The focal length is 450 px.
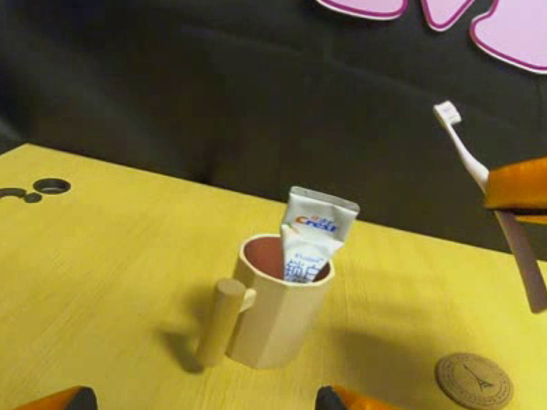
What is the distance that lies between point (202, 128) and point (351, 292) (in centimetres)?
33.0

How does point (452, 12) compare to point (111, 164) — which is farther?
point (111, 164)

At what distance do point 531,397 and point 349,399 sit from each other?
35.7 centimetres

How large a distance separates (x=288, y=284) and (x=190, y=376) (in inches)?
4.60

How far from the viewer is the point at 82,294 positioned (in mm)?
371

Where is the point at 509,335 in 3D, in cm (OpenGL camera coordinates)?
(29.0, -17.6, -45.1)

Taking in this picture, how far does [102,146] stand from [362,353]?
0.51 metres

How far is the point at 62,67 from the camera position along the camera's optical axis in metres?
0.56

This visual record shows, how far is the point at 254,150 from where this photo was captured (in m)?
0.62

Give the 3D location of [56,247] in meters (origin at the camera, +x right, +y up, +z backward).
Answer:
(-0.233, -0.053, -0.429)

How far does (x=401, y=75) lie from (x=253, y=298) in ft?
1.29

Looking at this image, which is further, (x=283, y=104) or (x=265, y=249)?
(x=283, y=104)

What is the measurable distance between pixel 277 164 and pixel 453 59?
0.996 ft

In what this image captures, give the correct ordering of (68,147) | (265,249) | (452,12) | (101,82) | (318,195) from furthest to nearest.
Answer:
(68,147) → (101,82) → (452,12) → (265,249) → (318,195)

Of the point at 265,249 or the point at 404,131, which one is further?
the point at 404,131

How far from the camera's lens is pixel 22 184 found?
0.53 meters

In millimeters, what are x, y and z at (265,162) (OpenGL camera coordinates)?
(-11, 70, -637)

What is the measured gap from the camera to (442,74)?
523 mm

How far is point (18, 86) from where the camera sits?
57.2 cm

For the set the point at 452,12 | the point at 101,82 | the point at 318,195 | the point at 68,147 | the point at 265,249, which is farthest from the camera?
the point at 68,147

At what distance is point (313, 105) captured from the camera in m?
0.57

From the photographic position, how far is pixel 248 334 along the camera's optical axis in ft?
1.07

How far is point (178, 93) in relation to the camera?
0.58 metres
